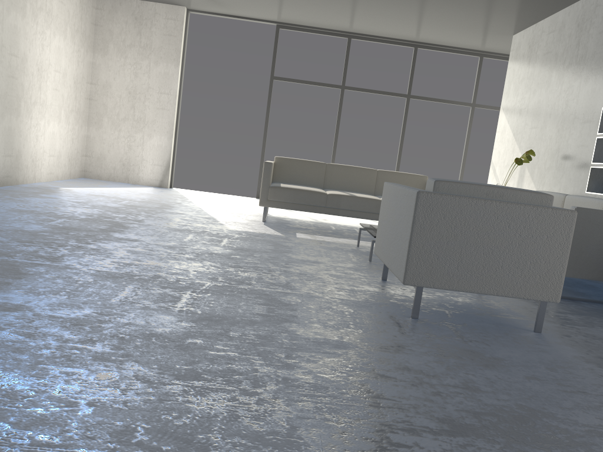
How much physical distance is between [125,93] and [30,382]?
653 cm

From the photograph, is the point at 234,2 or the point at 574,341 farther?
the point at 234,2

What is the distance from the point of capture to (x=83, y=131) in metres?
7.19

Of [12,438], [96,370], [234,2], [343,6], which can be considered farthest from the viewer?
[234,2]

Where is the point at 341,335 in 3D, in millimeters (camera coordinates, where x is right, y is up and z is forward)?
(157, -432, 2066)

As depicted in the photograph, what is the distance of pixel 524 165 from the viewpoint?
5744 mm

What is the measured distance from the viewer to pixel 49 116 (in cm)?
611

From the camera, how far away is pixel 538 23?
229 inches

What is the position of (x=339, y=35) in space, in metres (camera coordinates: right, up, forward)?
(0.54, 2.71, 7.39)

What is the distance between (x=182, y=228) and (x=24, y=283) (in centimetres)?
196

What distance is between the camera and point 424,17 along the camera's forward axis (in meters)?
6.20

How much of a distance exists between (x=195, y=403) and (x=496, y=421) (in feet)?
2.78

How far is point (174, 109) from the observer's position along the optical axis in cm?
730

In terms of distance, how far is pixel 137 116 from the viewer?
23.9 feet

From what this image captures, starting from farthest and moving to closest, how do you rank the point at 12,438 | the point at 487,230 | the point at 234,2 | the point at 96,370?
the point at 234,2 > the point at 487,230 > the point at 96,370 > the point at 12,438

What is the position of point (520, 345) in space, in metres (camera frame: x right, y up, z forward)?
(0.94, -0.51, 2.24)

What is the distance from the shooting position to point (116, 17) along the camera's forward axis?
711cm

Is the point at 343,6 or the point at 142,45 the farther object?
the point at 142,45

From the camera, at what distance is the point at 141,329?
185 centimetres

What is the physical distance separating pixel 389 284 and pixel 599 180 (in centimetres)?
260

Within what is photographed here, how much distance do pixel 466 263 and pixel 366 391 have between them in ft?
3.41

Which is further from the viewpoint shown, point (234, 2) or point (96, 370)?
point (234, 2)

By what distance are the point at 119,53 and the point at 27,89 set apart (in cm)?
191
